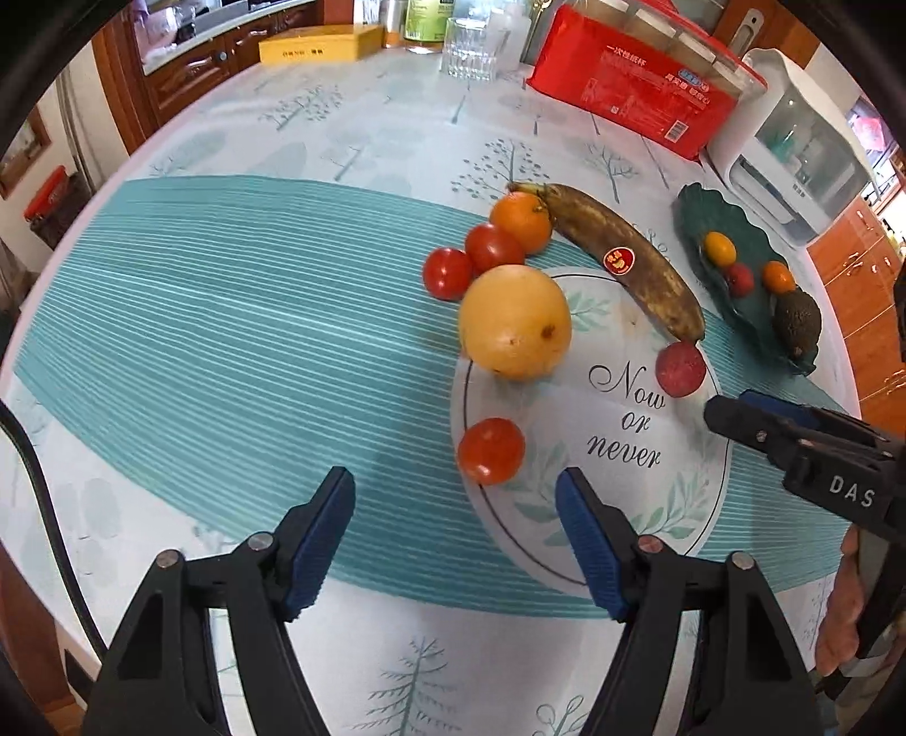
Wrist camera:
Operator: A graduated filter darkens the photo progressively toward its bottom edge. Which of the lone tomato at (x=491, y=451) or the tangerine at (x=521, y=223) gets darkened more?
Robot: The lone tomato
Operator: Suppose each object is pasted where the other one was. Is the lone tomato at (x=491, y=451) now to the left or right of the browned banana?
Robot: Right
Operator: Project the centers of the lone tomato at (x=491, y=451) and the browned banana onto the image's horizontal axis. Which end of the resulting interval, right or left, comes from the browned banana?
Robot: Right
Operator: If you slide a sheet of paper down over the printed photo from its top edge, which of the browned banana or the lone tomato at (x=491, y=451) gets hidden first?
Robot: The browned banana
